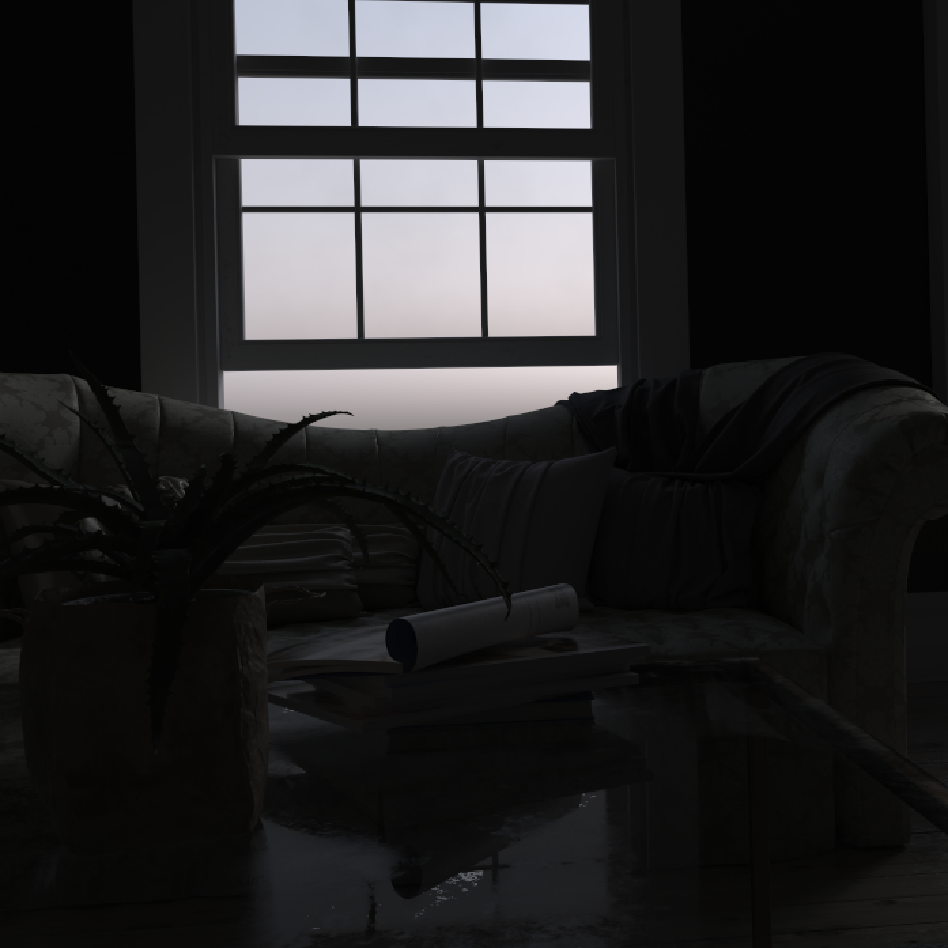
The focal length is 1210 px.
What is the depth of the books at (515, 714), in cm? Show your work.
Opposite edges: (401, 726), (594, 719)
Real size ≈ 22.6 cm
Size in pixels = √((594 - 401)² + (726 - 719)²) = 193 px
Depth = focal length · real size / size in pixels = 1210 · 22.6 / 193 = 141.7 cm
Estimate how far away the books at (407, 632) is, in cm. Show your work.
Opposite edges: (270, 676), (579, 605)
Real size ≈ 36.5 cm
Size in pixels = √((579 - 270)² + (676 - 605)²) = 317 px
Depth = focal length · real size / size in pixels = 1210 · 36.5 / 317 = 139.3 cm
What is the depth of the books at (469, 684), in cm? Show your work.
Opposite edges: (318, 697), (633, 674)
Real size ≈ 37.0 cm
Size in pixels = √((633 - 318)² + (697 - 674)²) = 316 px
Depth = focal length · real size / size in pixels = 1210 · 37.0 / 316 = 141.7 cm
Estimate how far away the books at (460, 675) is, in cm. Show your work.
Opposite edges: (317, 686), (646, 652)
Real size ≈ 38.6 cm
Size in pixels = √((646 - 317)² + (686 - 652)²) = 331 px
Depth = focal length · real size / size in pixels = 1210 · 38.6 / 331 = 141.1 cm
